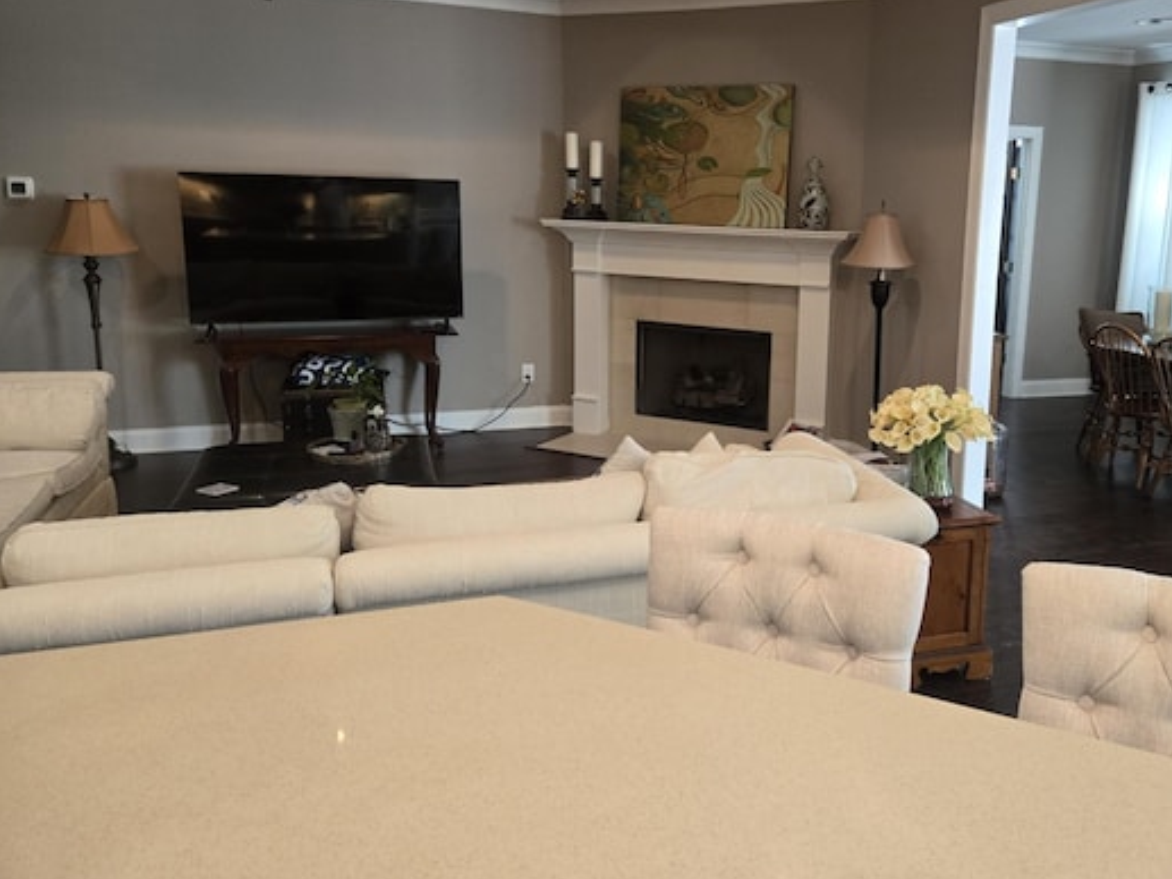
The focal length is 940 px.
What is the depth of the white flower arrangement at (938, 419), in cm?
282.0
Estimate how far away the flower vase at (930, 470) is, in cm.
293.8
